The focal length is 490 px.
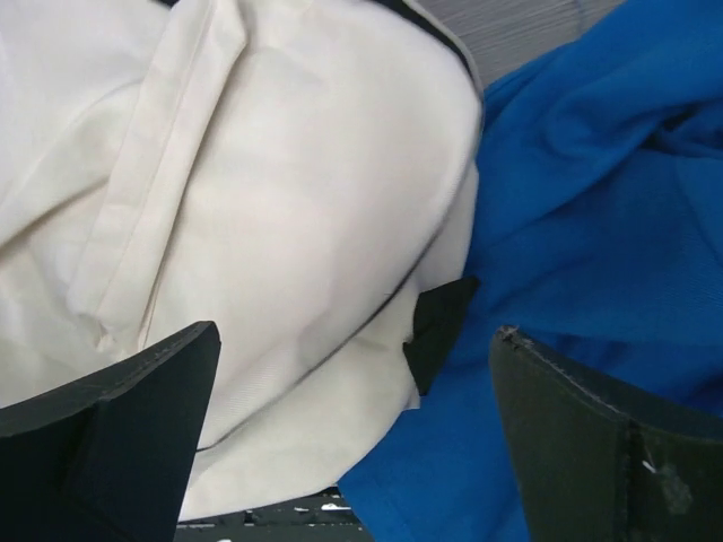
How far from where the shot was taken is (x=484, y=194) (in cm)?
28.1

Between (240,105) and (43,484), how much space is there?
0.231m

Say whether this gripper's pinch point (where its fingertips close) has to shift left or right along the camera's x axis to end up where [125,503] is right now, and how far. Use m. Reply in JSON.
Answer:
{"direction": "left", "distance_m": 0.042}

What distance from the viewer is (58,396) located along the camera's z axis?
9.0 centimetres

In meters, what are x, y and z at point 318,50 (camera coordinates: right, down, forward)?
(-0.023, -0.116, 0.258)

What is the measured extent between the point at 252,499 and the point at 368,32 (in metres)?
0.265

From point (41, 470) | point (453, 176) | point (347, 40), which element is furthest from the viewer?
point (347, 40)

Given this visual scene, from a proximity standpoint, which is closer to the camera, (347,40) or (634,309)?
(634,309)

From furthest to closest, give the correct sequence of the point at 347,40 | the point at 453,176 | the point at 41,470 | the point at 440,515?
1. the point at 440,515
2. the point at 347,40
3. the point at 453,176
4. the point at 41,470

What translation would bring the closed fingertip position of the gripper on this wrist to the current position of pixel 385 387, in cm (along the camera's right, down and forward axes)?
(1.6, 4.2, 10.8)

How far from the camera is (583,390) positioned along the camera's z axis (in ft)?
0.300

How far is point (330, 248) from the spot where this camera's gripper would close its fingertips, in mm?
106

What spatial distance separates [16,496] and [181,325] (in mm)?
236

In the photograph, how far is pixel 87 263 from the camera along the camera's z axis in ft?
0.915

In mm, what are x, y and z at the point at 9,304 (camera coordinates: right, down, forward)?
(-242, 23, 333)

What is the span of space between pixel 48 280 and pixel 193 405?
0.790ft

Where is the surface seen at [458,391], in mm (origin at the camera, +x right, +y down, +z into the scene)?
(60, 75, 304)

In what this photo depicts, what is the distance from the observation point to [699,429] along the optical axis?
6.9 cm

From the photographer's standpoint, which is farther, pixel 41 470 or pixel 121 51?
pixel 121 51

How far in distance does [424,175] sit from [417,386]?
114 mm

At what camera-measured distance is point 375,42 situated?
240mm

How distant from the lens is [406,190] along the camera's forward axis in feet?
0.746

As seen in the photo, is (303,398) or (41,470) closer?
(41,470)

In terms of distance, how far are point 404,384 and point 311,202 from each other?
107mm

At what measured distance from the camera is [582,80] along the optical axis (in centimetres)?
26.2

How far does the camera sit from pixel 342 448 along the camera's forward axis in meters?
0.268

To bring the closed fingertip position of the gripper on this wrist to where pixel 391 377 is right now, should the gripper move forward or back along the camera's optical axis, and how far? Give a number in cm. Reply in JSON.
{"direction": "forward", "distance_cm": 10.7}
